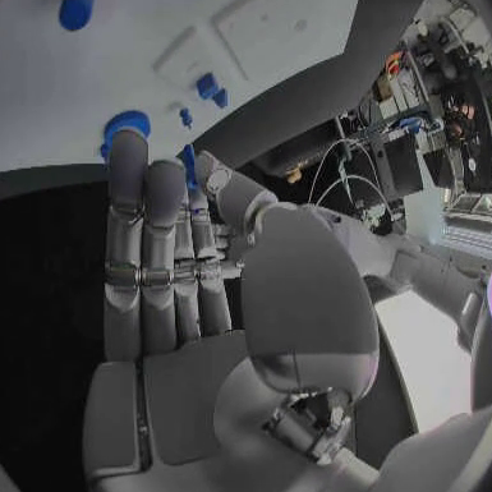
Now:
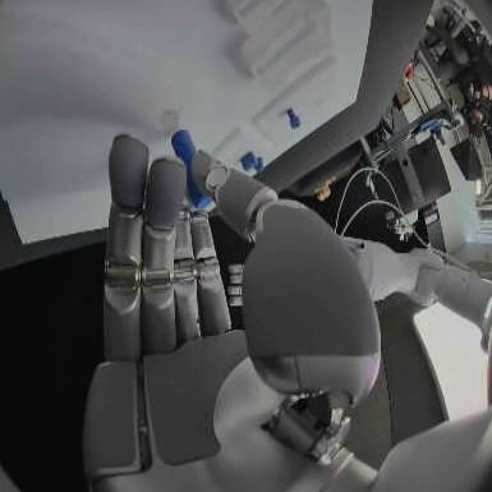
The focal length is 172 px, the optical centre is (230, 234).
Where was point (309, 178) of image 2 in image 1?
[280, 157]
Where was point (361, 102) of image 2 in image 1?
[346, 62]
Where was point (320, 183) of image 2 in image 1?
[291, 165]
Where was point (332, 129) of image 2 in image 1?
[311, 89]
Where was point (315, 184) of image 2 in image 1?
[285, 166]
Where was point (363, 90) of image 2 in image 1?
[351, 45]
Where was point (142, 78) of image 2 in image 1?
out of view
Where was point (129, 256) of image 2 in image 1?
moved
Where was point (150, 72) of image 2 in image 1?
out of view
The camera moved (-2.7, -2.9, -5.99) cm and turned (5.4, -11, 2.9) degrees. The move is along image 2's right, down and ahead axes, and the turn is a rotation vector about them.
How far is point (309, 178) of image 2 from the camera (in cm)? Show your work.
In image 1: (280, 157)
Lens distortion: too large to triangulate
Depth ≈ 124.8 cm
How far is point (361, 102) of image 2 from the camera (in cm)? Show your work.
In image 1: (346, 62)
Lens distortion: too large to triangulate
Depth ≈ 25.3 cm
